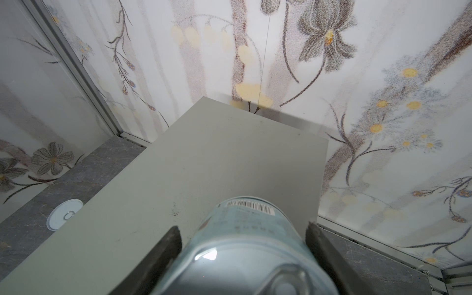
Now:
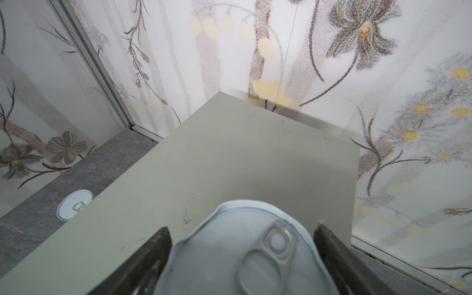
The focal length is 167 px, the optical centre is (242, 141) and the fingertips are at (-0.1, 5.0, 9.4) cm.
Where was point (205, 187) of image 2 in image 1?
[192, 184]
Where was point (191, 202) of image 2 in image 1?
[179, 197]
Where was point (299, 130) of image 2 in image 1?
[276, 129]
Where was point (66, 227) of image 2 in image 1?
[58, 233]
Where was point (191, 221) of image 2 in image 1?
[179, 213]
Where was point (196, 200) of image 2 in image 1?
[183, 195]
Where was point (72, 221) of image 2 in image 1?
[64, 226]
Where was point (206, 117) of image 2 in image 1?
[191, 121]
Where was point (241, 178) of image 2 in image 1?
[224, 174]
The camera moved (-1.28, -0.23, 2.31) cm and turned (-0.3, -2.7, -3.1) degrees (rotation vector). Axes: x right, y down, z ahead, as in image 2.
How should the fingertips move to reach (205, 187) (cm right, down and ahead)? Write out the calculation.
In image 1: (192, 184)
Lens distortion: small
Corrected for the turn = (192, 184) rotated by (0.3, 2.7, 3.1) degrees = (198, 180)
Disparity in x = 198 - 205 = -7 px, too small to triangulate
Depth ≈ 16.0 cm
Right of the camera ≈ -3.5 cm
Down from the camera ≈ 4.2 cm
From the fingertips = (right, down, depth) - fingertips = (-3.5, 4.2, 16.0) - (-0.1, 5.0, 9.4) = (-3.4, -0.8, 6.6) cm
Between the fingers? no
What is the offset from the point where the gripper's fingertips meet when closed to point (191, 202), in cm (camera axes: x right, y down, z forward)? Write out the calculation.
In image 1: (179, 197)
Lens distortion: small
Corrected for the turn = (179, 197) rotated by (0.3, 2.7, 3.1) degrees = (185, 192)
Disparity in y = 192 - 202 = -10 px
Pixels from centre = 192 - 141 = 51 px
Depth = (focal length * move down - pixels from centre * move ahead) / disparity = (167 * (-0.23) - 51 * 2.31) / (-10) = (-38.41 - 117.81) / (-10) = -156.22 / (-10) = 15.6 cm
Right of the camera ≈ -4.7 cm
Down from the camera ≈ 5.4 cm
From the fingertips = (right, down, depth) - fingertips = (-4.7, 5.4, 15.6) - (-0.1, 5.0, 9.4) = (-4.6, 0.4, 6.2) cm
Between the fingers? no
